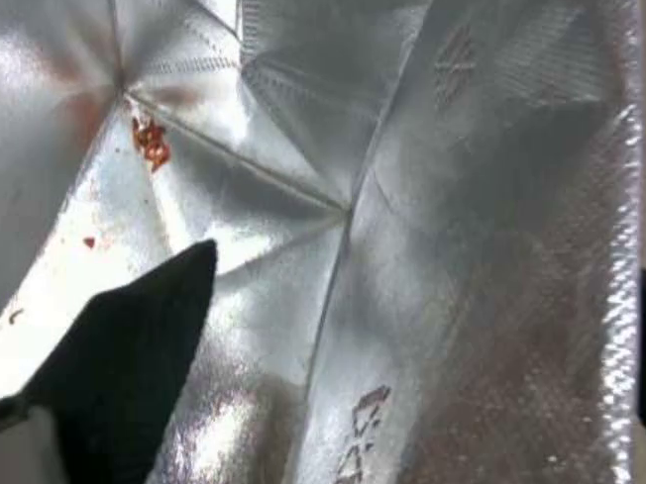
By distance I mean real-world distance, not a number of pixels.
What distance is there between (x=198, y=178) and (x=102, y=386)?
0.925ft

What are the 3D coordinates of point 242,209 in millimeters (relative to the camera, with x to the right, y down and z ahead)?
(-56, -17, 343)

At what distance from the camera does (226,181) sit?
34.8 cm

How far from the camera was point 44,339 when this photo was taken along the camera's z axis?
0.287 metres

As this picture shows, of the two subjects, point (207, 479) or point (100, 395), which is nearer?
point (100, 395)

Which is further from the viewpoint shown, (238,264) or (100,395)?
(238,264)

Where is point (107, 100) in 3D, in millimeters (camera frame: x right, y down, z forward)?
(-151, -75, 347)

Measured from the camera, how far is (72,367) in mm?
76

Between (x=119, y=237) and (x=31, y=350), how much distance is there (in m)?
0.070

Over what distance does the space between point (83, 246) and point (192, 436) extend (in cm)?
11.5

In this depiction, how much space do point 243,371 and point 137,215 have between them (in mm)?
107

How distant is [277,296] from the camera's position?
1.066 feet

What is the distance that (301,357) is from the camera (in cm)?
31.1

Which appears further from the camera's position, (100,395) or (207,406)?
(207,406)

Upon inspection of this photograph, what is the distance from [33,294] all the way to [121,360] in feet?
0.848

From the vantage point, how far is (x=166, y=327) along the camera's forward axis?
9.3 centimetres

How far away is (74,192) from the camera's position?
12.66 inches

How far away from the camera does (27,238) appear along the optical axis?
303 mm

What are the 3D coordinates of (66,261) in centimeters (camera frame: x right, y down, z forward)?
(-15.7, 0.9, 30.5)

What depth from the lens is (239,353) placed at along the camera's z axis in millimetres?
304
